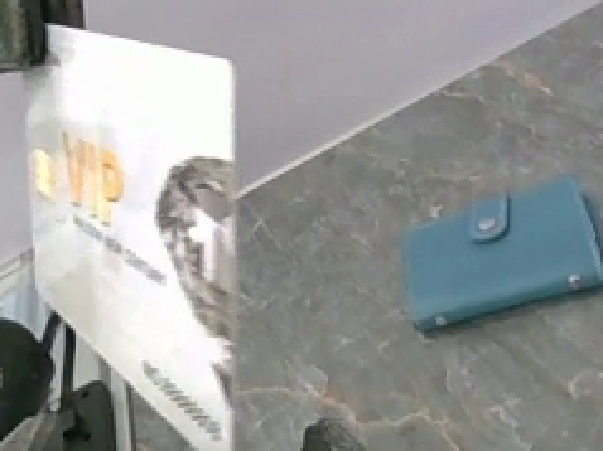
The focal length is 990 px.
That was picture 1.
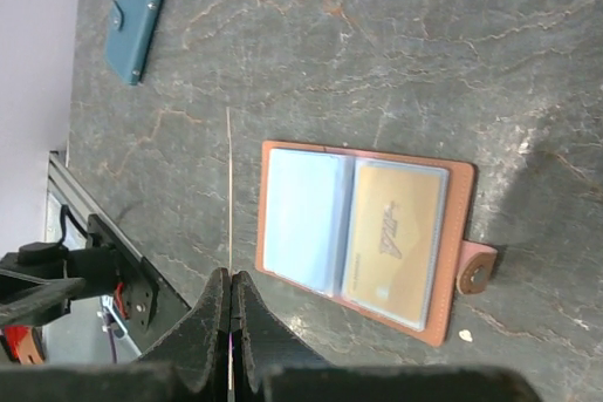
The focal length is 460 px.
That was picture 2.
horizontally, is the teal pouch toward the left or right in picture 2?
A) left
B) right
A)

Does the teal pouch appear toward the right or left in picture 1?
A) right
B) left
A)

